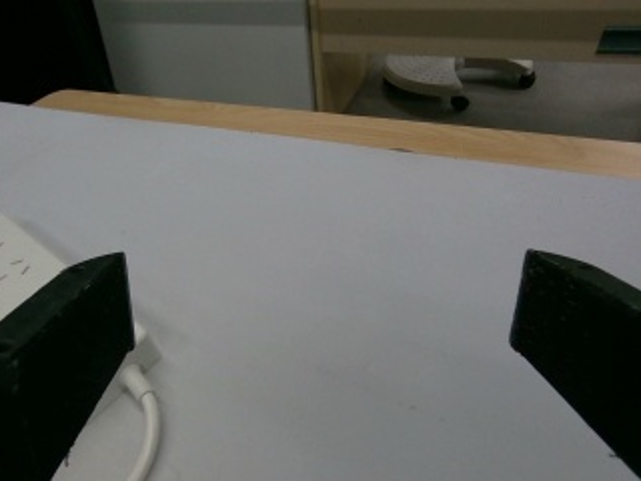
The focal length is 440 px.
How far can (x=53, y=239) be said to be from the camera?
334 mm

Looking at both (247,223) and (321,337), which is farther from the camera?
(247,223)

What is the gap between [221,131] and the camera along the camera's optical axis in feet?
1.48

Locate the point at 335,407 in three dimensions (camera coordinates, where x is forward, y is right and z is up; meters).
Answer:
(0.220, 0.007, -0.084)

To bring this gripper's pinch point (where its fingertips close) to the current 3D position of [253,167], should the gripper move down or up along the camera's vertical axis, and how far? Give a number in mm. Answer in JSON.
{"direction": "up", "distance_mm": 73}

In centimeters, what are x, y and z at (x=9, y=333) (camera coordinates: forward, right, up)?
(6.1, -4.6, -1.4)

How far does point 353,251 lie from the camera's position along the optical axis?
0.30 m

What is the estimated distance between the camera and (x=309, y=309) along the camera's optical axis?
10.55 inches

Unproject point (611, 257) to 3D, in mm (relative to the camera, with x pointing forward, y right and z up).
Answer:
(287, 181, -11)

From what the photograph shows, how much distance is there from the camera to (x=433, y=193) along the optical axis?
0.35m

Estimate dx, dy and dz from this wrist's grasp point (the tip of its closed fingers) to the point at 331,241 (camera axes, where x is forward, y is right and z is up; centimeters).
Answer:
(20.1, 0.8, 0.6)

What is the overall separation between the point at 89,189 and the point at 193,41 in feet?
3.83

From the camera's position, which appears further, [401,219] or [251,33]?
[251,33]

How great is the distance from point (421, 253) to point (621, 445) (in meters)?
0.23

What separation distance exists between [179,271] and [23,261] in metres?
0.10

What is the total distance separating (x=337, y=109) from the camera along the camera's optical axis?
1.62 metres

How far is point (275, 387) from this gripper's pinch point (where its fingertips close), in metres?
0.14

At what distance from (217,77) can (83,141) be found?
1.07m

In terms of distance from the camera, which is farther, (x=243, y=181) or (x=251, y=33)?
(x=251, y=33)

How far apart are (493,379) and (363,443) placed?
75 mm

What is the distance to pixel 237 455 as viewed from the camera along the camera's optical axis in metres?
0.20

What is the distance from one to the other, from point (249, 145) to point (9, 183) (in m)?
0.24

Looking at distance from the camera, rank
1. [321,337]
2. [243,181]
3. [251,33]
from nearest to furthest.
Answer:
[321,337], [243,181], [251,33]

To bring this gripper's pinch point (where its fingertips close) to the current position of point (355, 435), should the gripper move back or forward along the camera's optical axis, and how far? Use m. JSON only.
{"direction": "forward", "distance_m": 0.096}

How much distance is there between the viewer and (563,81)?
1744 millimetres

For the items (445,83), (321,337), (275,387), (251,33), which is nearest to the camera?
(275,387)

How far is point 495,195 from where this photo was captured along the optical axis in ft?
1.12
